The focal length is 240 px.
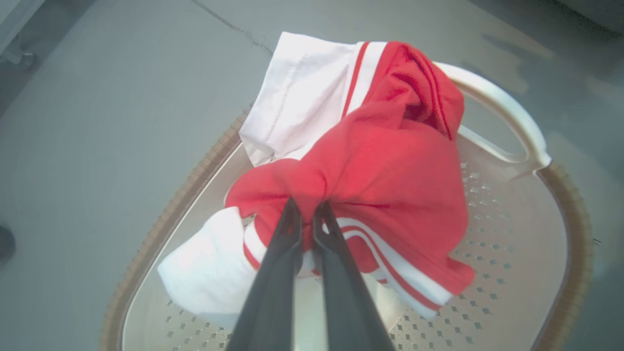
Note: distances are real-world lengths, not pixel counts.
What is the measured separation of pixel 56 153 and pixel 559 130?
698 mm

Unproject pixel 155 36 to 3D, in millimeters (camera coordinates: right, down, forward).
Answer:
(-243, -210, 368)

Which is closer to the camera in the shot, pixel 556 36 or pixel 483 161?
pixel 483 161

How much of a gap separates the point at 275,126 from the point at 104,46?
43.8 centimetres

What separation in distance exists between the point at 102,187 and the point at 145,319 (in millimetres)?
245

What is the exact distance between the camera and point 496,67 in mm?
311

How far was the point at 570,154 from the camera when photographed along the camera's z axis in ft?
0.920

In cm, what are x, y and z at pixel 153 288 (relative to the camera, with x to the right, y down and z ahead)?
(-11.2, 8.6, 16.7)

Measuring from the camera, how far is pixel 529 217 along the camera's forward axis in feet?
0.459

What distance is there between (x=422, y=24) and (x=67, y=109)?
1.802 feet

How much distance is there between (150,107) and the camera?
34.3 cm

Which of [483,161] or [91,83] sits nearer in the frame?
[483,161]

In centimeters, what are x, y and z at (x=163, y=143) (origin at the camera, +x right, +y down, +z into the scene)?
(-20.5, -3.6, 33.0)

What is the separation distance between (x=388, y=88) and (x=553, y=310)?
0.160 meters

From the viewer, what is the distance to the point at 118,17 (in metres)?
0.382

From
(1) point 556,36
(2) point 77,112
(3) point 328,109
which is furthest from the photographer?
(2) point 77,112

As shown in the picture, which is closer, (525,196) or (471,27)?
(525,196)

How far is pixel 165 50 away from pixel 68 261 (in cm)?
33.0

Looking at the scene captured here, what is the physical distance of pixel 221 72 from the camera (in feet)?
1.132

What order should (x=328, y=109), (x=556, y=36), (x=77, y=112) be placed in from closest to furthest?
(x=328, y=109)
(x=556, y=36)
(x=77, y=112)

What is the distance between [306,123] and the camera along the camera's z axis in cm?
12.6

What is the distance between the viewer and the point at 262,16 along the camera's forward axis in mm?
360

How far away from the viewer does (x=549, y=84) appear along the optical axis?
0.300 metres
